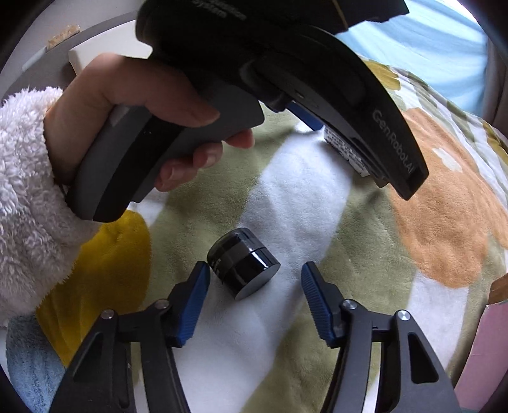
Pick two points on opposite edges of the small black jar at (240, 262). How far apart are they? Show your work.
True span ≈ 3.2 cm
Opposite edges: (220, 279), (263, 244)
Span in pixels = √((263 - 220)² + (279 - 244)²) = 55 px
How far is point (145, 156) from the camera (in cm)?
7.6
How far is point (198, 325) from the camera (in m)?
0.108
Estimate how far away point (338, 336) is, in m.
0.063
